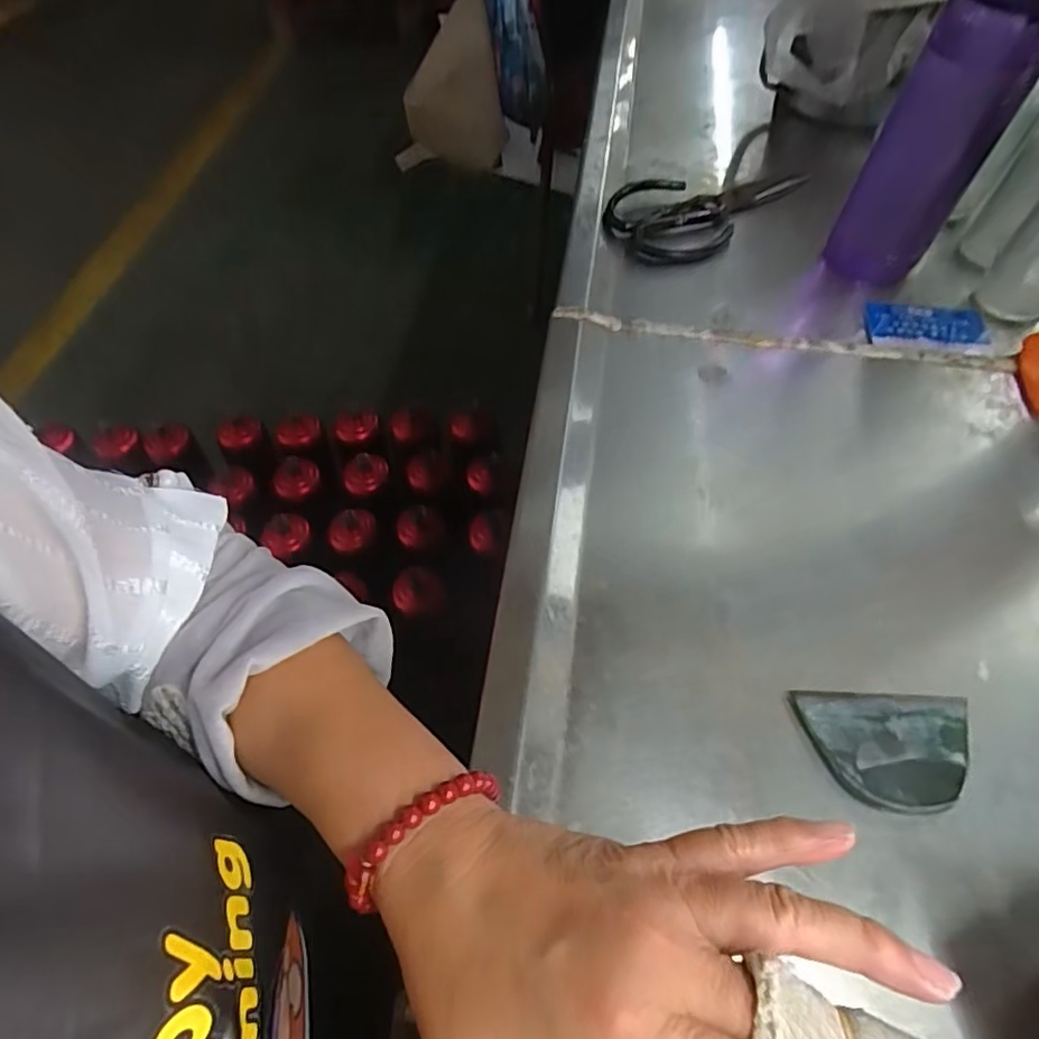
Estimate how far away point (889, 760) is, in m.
0.32
